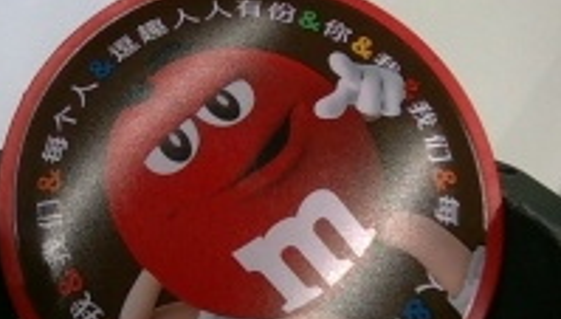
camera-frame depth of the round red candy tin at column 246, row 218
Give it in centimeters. Estimated at 7.8 cm.
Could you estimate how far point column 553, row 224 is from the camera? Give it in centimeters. 8.0 cm from the camera.
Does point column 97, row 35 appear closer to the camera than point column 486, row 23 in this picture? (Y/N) Y
